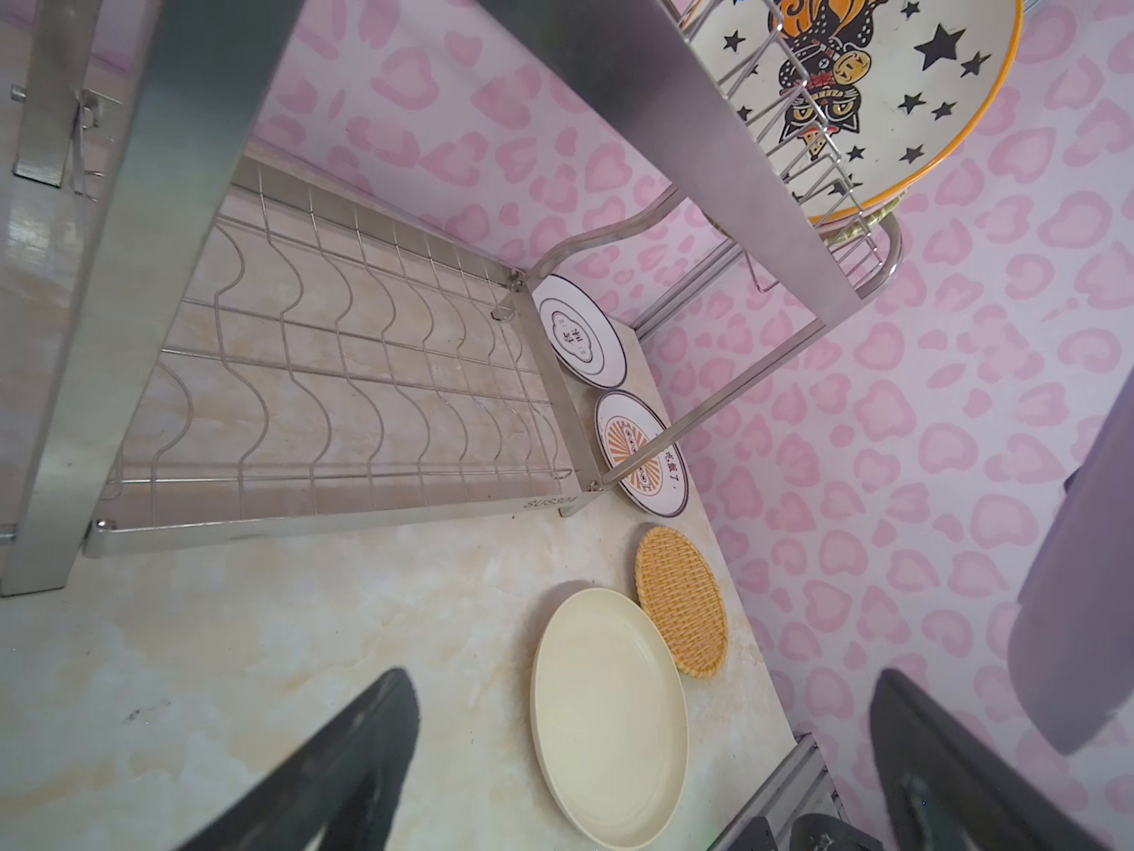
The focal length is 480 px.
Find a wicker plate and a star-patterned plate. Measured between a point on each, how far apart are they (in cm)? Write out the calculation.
Wicker plate: pixel (677, 586), depth ≈ 62.4 cm
Star-patterned plate: pixel (908, 63), depth ≈ 30.4 cm
Difference across the image ≈ 43.2 cm
Depth difference = 62.4 - 30.4 = 32.0 cm
Distance = √(difference across the image² + depth difference²) = √(43.2² + 32.0²) = 53.8 cm
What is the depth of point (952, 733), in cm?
7.3
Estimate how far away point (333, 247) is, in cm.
46.1
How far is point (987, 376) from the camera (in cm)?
65.4
